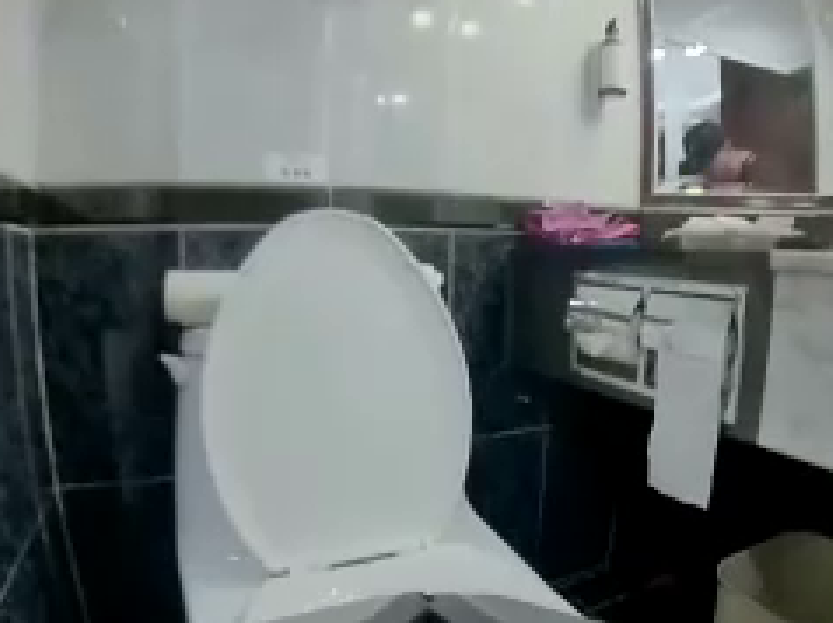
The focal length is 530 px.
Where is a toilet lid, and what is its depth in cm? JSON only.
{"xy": [334, 358], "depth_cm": 66.9}
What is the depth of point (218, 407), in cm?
59.3
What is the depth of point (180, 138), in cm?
74.5
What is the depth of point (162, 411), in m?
0.792
